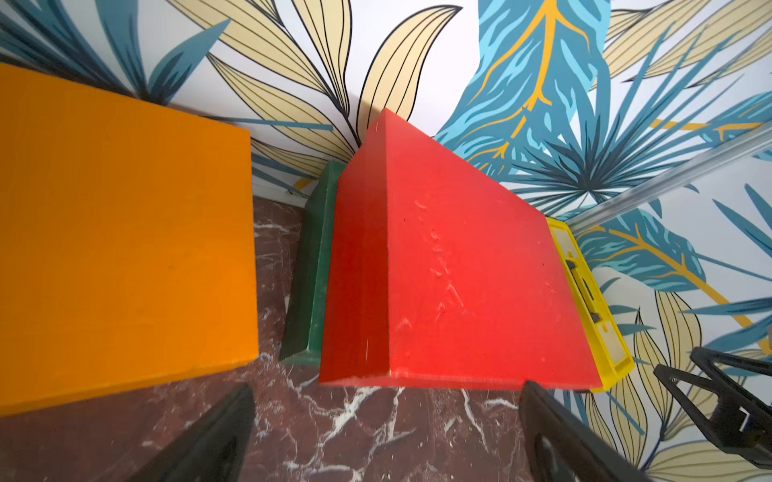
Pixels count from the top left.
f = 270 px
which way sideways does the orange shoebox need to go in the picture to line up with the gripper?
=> right
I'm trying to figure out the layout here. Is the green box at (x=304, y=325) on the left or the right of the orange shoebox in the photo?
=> right
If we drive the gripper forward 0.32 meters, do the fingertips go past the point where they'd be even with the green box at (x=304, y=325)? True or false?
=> true
